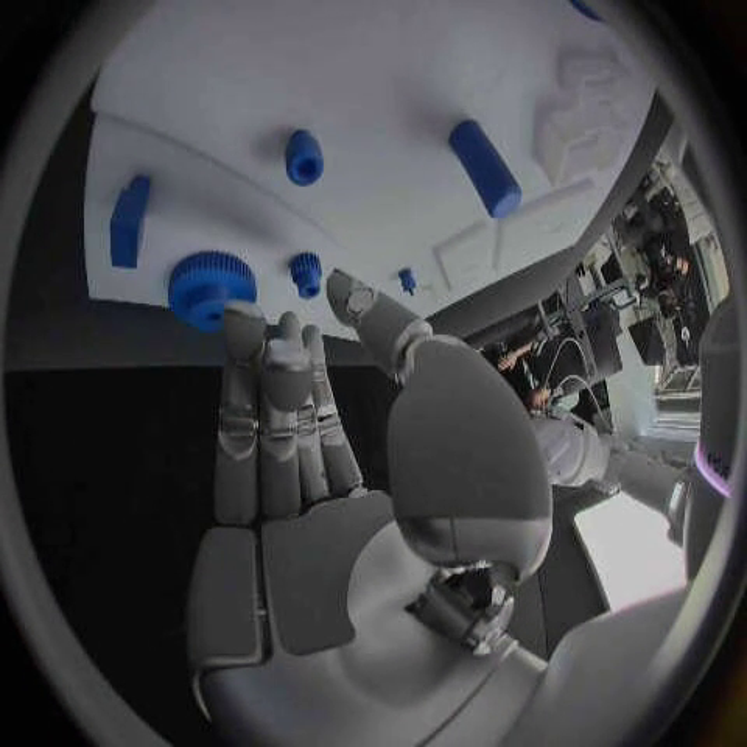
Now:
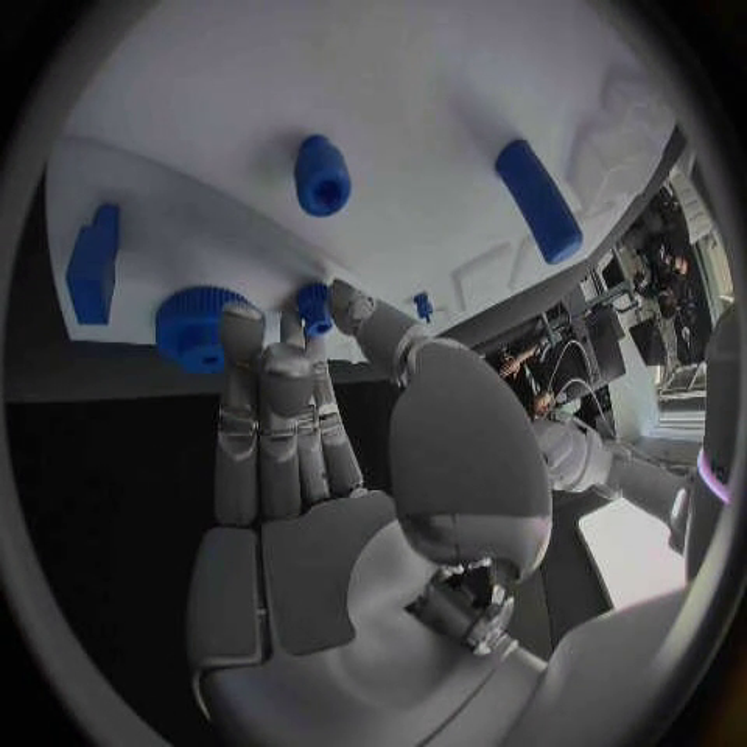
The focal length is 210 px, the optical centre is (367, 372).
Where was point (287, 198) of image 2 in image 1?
[278, 172]
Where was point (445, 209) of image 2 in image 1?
[415, 185]
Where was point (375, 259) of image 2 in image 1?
[358, 231]
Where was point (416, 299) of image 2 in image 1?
[400, 274]
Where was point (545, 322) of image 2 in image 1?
[542, 317]
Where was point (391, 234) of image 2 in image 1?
[369, 208]
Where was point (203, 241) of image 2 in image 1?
[213, 211]
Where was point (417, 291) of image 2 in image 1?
[402, 266]
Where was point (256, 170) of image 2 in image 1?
[257, 153]
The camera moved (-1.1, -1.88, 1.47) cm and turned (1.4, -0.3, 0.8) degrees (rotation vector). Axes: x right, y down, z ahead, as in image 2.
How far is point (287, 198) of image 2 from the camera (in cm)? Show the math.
Same point in image 1: (278, 172)
Lens distortion: too large to triangulate
Estimated depth ≈ 5.5 cm
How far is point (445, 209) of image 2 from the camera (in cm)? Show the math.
Same point in image 1: (415, 185)
Lens distortion: too large to triangulate
Estimated depth ≈ 8.4 cm
